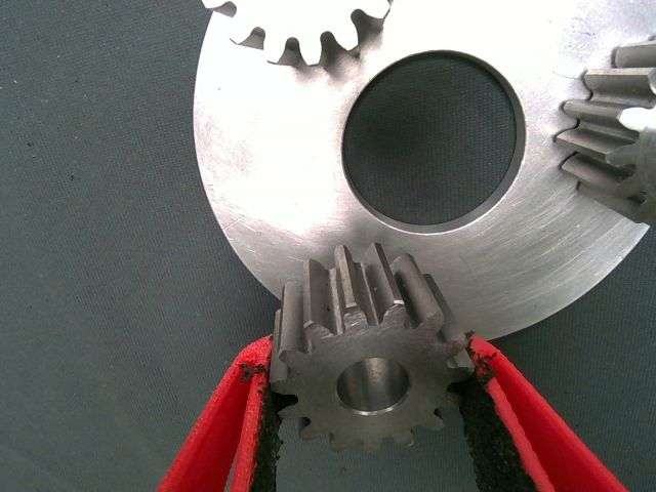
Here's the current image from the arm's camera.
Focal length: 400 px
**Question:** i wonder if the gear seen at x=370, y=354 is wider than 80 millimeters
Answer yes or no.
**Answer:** No.

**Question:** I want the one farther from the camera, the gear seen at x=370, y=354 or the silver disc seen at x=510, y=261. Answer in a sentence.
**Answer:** Between the silver disc seen at x=510, y=261 and the gear seen at x=370, y=354, the one that lies farther from the camera is the silver disc.

